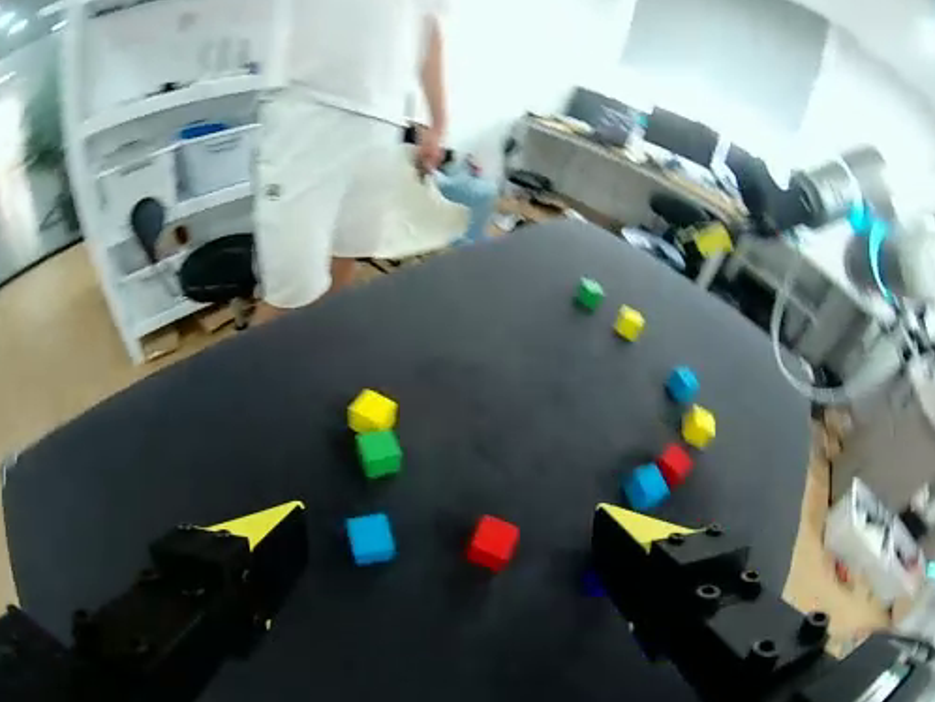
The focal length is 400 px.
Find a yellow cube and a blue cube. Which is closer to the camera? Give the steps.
Yellow cube: pixel (368, 413), depth ≈ 34.8 cm
Blue cube: pixel (368, 534), depth ≈ 26.9 cm
Comparison: 26.9 < 34.8
Answer: blue cube
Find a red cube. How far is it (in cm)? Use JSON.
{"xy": [494, 539], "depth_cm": 27.9}
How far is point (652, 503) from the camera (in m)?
0.342
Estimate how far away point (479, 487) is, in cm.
34.4
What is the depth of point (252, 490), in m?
0.302
